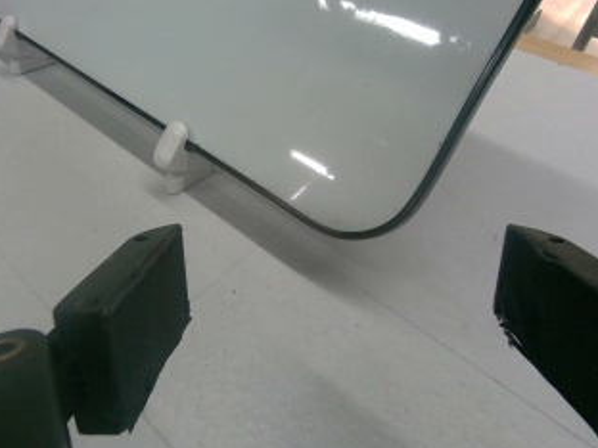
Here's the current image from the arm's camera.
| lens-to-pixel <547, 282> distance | 8.1 cm. |
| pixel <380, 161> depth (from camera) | 15.5 cm. |
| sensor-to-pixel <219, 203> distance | 21.1 cm. |
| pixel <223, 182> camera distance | 22.2 cm. |
